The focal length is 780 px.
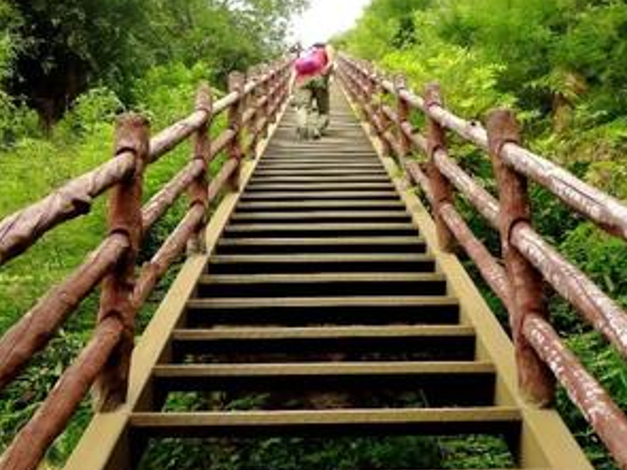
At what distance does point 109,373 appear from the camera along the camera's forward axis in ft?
9.23

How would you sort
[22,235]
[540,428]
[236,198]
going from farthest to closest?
[236,198] > [540,428] > [22,235]

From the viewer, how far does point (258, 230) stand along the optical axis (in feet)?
19.2

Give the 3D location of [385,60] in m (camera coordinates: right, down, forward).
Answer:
(1.39, -3.36, 15.39)

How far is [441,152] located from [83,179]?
279cm

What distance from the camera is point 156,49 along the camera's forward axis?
16.3 meters

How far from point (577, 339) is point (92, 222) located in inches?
132

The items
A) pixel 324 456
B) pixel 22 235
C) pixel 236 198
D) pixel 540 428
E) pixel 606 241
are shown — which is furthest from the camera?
pixel 236 198

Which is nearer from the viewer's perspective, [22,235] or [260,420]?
[22,235]

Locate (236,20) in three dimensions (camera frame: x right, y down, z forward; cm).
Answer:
(-261, -726, 2699)

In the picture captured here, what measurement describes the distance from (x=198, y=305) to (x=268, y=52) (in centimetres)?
2601

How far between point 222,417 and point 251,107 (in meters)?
7.69

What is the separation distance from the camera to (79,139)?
10.8 m

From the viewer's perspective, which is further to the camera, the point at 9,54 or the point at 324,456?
the point at 9,54

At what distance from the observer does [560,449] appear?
2491 millimetres

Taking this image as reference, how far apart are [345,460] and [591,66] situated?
698cm

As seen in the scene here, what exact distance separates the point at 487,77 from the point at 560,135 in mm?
935

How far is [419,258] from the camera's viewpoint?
4.80 metres

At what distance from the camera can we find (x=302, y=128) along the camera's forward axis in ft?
40.1

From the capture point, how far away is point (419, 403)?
431cm

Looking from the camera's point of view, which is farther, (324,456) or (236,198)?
(236,198)

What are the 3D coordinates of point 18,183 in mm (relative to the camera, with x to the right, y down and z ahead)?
(-2483, -424, 6588)

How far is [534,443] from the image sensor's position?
2610 mm
